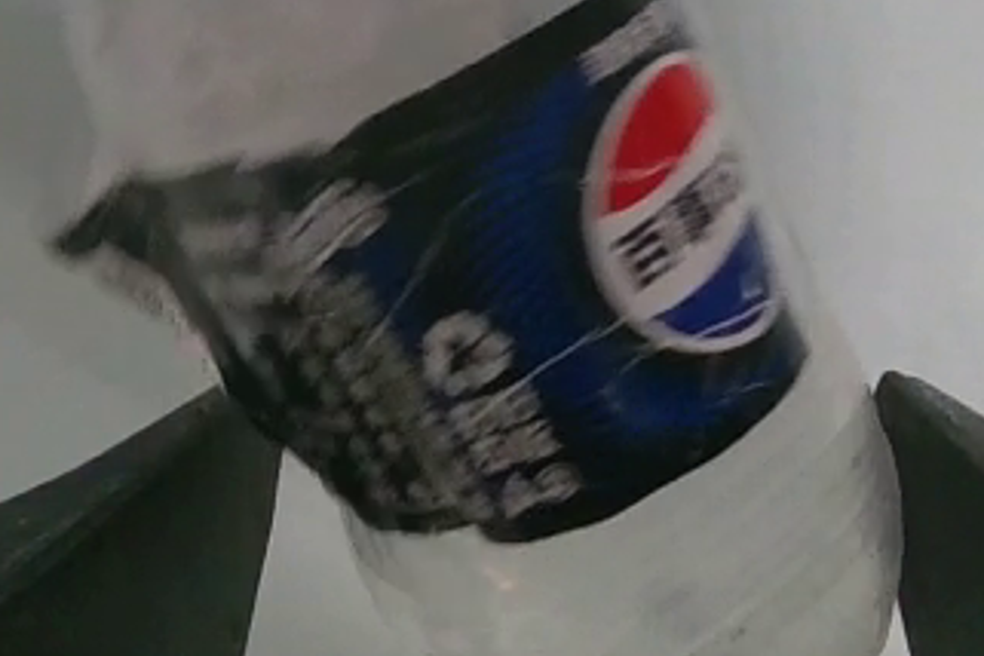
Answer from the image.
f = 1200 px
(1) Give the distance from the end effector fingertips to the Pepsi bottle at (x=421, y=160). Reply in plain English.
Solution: I estimate 0.061 m.
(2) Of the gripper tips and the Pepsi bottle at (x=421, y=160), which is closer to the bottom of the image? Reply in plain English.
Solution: The gripper tips are closer to the bottom edge than the Pepsi bottle at (x=421, y=160).
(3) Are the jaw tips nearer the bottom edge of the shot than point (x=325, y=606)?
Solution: No.
